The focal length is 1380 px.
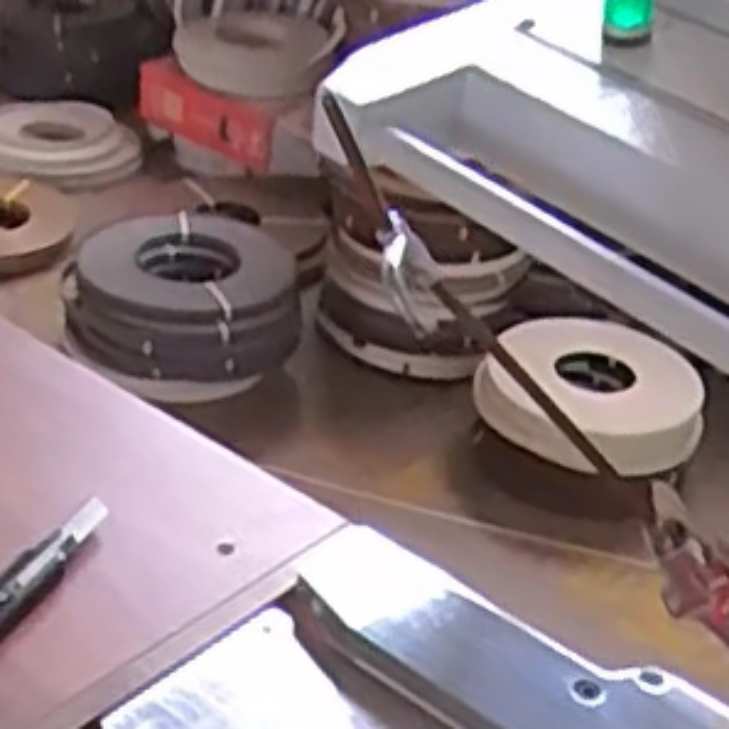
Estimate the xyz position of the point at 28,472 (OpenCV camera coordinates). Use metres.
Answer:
(-0.226, 0.073, 0.927)

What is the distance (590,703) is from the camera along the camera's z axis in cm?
74.7

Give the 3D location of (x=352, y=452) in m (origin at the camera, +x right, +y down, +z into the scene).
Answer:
(-0.026, 0.188, 2.926)

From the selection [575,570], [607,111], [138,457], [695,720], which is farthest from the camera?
[575,570]

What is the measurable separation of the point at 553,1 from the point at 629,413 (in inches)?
76.32

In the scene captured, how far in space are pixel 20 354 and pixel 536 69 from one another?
0.462 m

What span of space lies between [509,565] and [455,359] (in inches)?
26.33

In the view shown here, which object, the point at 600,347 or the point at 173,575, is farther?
the point at 600,347

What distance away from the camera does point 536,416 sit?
108.16 inches

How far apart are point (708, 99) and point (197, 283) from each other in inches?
85.60

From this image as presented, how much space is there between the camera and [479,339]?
2.882 metres

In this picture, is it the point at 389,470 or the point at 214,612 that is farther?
the point at 389,470

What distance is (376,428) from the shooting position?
2974 mm

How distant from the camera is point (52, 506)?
0.863m

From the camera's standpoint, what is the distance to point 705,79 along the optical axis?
795 millimetres

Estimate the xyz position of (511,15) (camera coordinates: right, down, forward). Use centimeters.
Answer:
(8.7, -20.6, 82.5)

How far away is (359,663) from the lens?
0.797 metres

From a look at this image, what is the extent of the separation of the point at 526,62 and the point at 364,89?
10.1 cm

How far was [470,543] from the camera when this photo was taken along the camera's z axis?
7.846 ft

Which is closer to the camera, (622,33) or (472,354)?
(622,33)

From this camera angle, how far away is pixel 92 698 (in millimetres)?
738

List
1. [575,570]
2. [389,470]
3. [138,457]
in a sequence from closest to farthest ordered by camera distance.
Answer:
[138,457], [575,570], [389,470]

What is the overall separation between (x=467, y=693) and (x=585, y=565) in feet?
5.878
